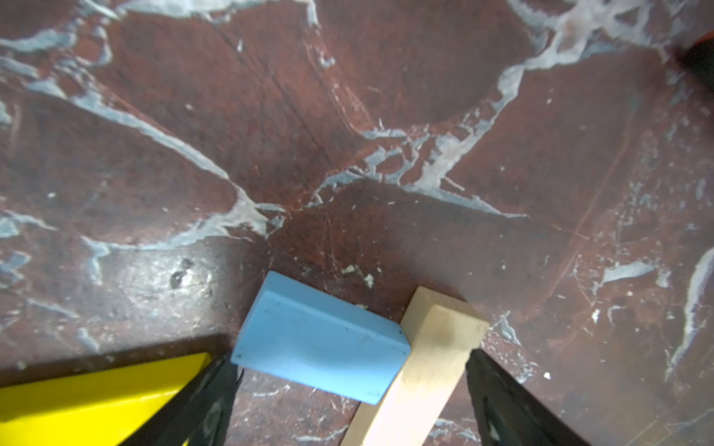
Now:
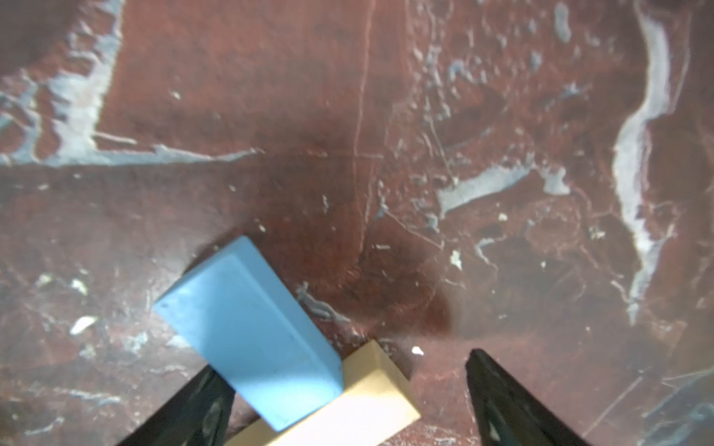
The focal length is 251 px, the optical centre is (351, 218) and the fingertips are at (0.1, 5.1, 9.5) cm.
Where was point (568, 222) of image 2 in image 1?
[659, 305]
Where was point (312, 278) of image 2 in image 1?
[513, 309]
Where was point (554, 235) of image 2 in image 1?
[649, 312]
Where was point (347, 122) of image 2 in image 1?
[580, 212]
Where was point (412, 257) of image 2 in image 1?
[574, 308]
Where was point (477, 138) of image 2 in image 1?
[637, 241]
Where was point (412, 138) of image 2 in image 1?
[607, 232]
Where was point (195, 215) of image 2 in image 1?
[470, 248]
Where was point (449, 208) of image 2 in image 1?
[606, 280]
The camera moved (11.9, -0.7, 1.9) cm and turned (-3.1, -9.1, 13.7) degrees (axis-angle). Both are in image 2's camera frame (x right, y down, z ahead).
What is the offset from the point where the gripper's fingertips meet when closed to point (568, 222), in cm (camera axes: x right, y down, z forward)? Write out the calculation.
In image 1: (659, 305)
Lens distortion: small
With the camera's turn undone = (659, 305) rotated by (3.1, 9.1, -13.7) degrees = (795, 212)
Shift in x = 795 - 568 = 227 px
Pixels from centre = 795 - 351 = 444 px
Depth = (focal length × move right - pixels from centre × move ahead) / shift = (251 × 11.9 - 444 × 1.9) / 227 = (2986.9 - 843.6) / 227 = 2143.3 / 227 = 9.4 cm
Right of the camera = (x - centre x) × depth / focal length = (568 - 351) × 9.4 / 251 = 8.1 cm
Down from the camera = (y - centre y) × depth / focal length = (222 - 218) × 9.4 / 251 = 0.1 cm
From the fingertips = (right, down, depth) - fingertips = (8.1, 0.1, 9.4) - (0.1, 5.1, 9.5) = (8.0, -5.0, -0.1) cm
Between the fingers? no
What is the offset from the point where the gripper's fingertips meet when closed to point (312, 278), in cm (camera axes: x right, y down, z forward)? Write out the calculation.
In image 1: (513, 309)
Lens distortion: small
With the camera's turn undone = (513, 309) rotated by (3.1, 9.1, -13.7) degrees = (592, 255)
Shift in x = 592 - 312 = 280 px
Pixels from centre = 592 - 351 = 241 px
Depth = (focal length × move right - pixels from centre × move ahead) / shift = (251 × 11.9 - 241 × 1.9) / 280 = (2986.9 - 457.9) / 280 = 2529 / 280 = 9.0 cm
Right of the camera ≈ -1.4 cm
Down from the camera ≈ 2.0 cm
From the fingertips = (right, down, depth) - fingertips = (-1.4, 2.0, 9.0) - (0.1, 5.1, 9.5) = (-1.5, -3.1, -0.5) cm
Between the fingers? no
